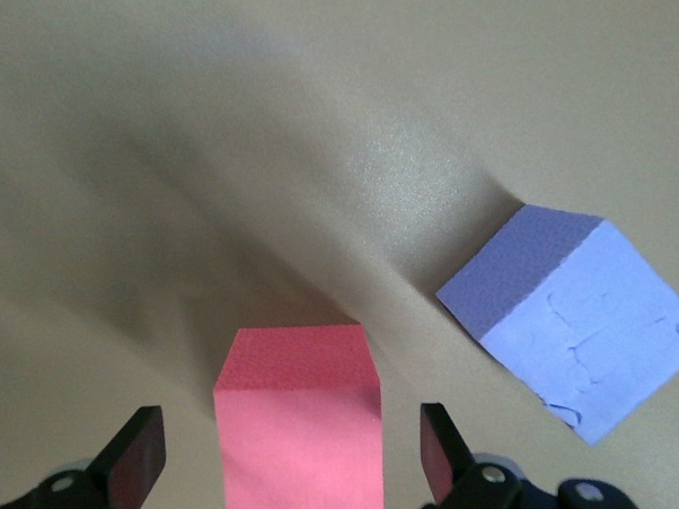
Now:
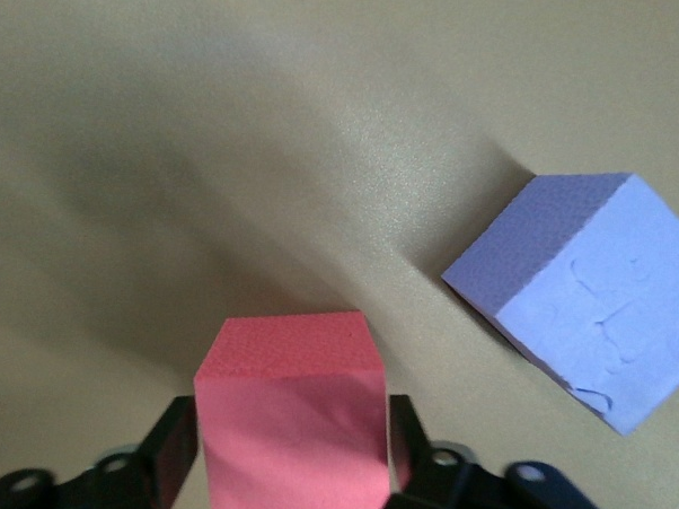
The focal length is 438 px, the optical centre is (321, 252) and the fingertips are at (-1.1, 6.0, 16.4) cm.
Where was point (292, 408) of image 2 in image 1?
[299, 418]
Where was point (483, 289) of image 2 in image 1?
[471, 313]
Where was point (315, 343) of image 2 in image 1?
[319, 357]
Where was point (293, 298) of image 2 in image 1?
[296, 303]
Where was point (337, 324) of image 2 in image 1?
[340, 337]
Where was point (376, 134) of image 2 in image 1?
[378, 164]
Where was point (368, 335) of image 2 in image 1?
[367, 350]
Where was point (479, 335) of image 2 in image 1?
[469, 348]
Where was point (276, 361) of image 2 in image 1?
[285, 375]
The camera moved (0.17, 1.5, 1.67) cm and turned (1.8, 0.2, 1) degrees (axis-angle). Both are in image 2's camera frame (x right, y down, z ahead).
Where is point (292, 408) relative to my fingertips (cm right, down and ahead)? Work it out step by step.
Match in image 1: (299, 418)
Lens distortion: small
With the camera's turn undone = (299, 418) rotated by (-1.8, -0.2, -1) degrees = (300, 434)
Disparity in y = 434 − 408 = 26 px
Pixels from centre = 434 − 252 = 182 px
Depth = (focal length × move down − pixels from centre × move ahead) ÷ disparity = (438 × 1.5 − 182 × 1.67) ÷ 26 = (657 − 303.94) ÷ 26 = 353.06 ÷ 26 = 13.6 cm
Right of the camera = (x − centre x) × depth ÷ focal length = (292 − 321) × 13.6 ÷ 438 = -0.9 cm
Down from the camera = (y − centre y) × depth ÷ focal length = (408 − 252) × 13.6 ÷ 438 = 4.8 cm
From the fingertips = (right, down, depth) − fingertips = (-0.9, 4.8, 13.6) − (-1.1, 6.0, 16.4) = (0.2, -1.2, -2.8) cm
Is that point where the fingertips would close? maybe
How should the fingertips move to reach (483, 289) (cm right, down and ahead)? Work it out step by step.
Match in image 1: (471, 313)
Lens distortion: small
With the camera's turn undone = (471, 313) rotated by (-1.8, -0.2, -1) degrees = (471, 324)
Disparity in y = 324 − 289 = 35 px
Pixels from centre = 324 − 252 = 72 px
Depth = (focal length × move down − pixels from centre × move ahead) ÷ disparity = (438 × 1.5 − 72 × 1.67) ÷ 35 = (657 − 120.24) ÷ 35 = 536.76 ÷ 35 = 15.3 cm
Right of the camera = (x − centre x) × depth ÷ focal length = (483 − 321) × 15.3 ÷ 438 = 5.7 cm
Down from the camera = (y − centre y) × depth ÷ focal length = (289 − 252) × 15.3 ÷ 438 = 1.3 cm
From the fingertips = (right, down, depth) − fingertips = (5.7, 1.3, 15.3) − (-1.1, 6.0, 16.4) = (6.8, -4.7, -1.1) cm
Is that point where the fingertips would close? no
